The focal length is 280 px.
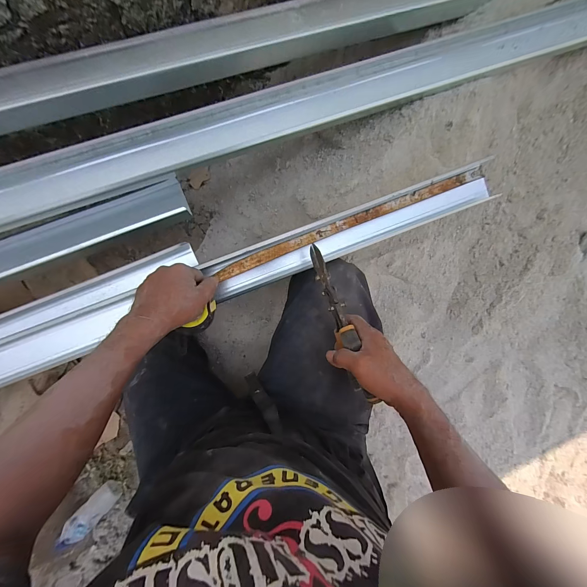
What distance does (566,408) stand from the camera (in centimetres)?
81.8

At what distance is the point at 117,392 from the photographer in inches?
12.38

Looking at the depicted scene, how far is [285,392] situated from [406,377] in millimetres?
215

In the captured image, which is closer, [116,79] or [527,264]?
[116,79]

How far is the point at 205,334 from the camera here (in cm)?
75.5

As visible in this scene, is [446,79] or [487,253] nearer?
[446,79]

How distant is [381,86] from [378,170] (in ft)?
0.442

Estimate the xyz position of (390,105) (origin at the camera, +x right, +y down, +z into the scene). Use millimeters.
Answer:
(174, -339, 498)

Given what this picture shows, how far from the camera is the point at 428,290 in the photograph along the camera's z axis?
2.515 feet

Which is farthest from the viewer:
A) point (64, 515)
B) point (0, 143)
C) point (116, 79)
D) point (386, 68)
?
point (64, 515)

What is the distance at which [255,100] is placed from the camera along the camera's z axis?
45.7cm

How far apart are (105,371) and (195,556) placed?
200 millimetres

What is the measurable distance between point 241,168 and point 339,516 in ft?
2.248

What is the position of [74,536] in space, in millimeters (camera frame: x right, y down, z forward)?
(-534, 593, 677)

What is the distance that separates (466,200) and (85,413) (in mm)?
668

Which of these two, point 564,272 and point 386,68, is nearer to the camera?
point 386,68

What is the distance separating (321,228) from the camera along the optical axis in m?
0.483

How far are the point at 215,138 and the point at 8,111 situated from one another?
29.1cm

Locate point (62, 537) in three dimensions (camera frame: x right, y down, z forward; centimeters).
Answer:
(-56.0, 59.2, 67.1)

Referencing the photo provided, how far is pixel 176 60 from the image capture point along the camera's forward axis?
17.20 inches

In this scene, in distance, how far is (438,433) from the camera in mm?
324

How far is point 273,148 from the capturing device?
0.648m

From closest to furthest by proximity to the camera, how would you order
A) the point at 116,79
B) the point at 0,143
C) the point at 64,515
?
the point at 116,79
the point at 0,143
the point at 64,515
